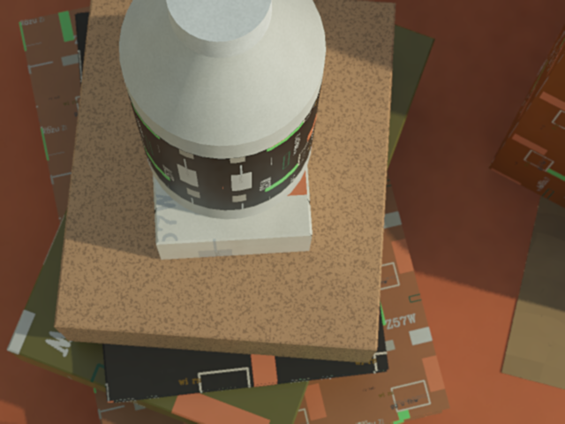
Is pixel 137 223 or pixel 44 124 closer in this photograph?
pixel 137 223

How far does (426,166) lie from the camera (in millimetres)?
657

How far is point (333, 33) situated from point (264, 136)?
0.158 m

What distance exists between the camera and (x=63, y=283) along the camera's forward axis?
0.520 m

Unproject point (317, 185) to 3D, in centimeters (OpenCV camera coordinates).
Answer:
(1.4, -1.1, 53.2)

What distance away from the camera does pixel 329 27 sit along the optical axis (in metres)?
0.548

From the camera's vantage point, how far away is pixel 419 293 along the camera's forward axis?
61.5 cm

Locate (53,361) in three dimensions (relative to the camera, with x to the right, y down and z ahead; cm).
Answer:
(-9.9, 6.5, 56.5)

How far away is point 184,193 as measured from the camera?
47.3 cm

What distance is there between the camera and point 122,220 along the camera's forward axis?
52.6 centimetres

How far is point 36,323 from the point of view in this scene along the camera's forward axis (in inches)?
22.39

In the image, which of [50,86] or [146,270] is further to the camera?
[50,86]

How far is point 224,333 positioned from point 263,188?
0.264 feet

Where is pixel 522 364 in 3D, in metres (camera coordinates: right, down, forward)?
(0.117, 0.074, 0.634)

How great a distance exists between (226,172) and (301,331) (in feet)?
0.360

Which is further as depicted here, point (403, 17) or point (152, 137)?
point (403, 17)

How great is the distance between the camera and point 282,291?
0.521 metres

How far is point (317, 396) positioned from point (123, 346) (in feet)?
0.327

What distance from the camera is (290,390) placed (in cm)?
56.4

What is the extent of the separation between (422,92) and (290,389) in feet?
0.607

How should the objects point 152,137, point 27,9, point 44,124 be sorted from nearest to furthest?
point 152,137, point 44,124, point 27,9

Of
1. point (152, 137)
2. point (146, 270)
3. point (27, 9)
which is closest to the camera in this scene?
point (152, 137)

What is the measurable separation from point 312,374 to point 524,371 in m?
0.130
